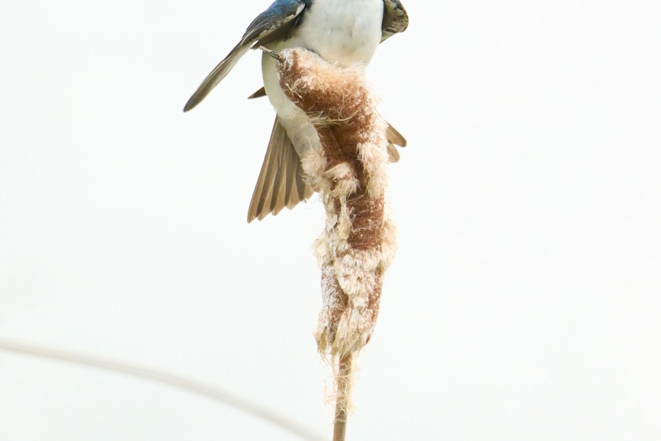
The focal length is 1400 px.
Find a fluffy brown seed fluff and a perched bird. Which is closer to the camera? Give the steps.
Fluffy brown seed fluff: at (343, 202), depth ≈ 47.0 cm
Perched bird: at (320, 29), depth ≈ 66.5 cm
Compare the depths: 47.0 < 66.5
Answer: fluffy brown seed fluff
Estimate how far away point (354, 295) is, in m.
0.454
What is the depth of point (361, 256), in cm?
46.2
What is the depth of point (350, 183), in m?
0.471
